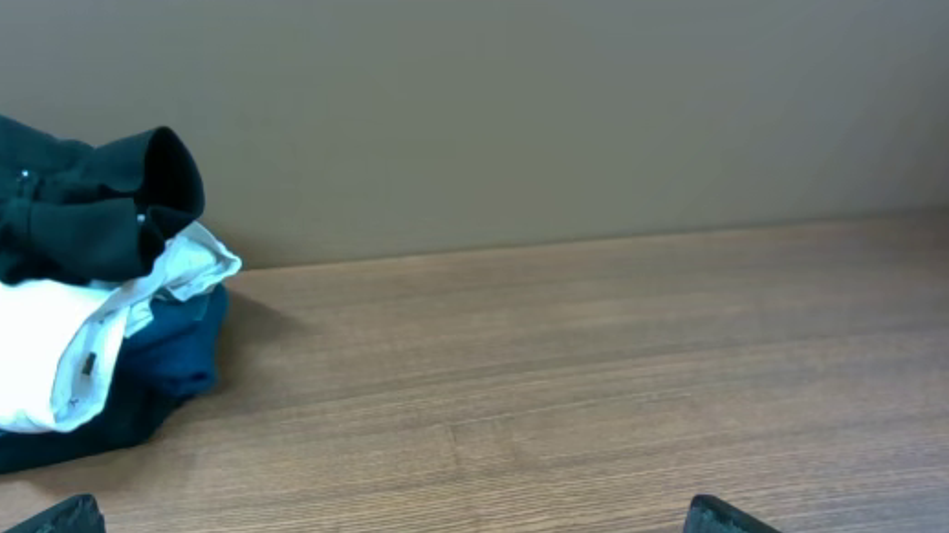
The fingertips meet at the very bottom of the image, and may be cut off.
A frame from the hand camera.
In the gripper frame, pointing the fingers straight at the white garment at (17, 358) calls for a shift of 20.3 cm to the left and 8.6 cm down.
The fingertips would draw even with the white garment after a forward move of 20.0 cm.
